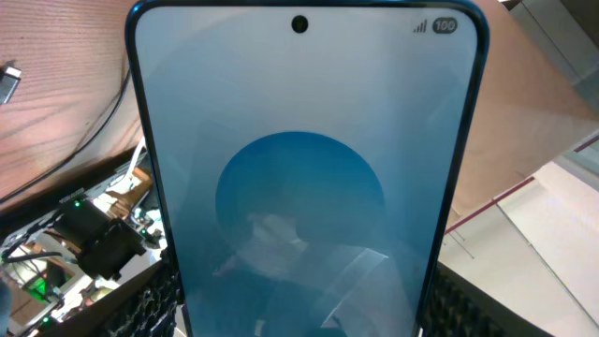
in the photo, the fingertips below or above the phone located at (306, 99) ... below
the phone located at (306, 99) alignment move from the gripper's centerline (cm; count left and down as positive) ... +0, -6
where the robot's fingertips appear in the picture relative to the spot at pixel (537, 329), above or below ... above
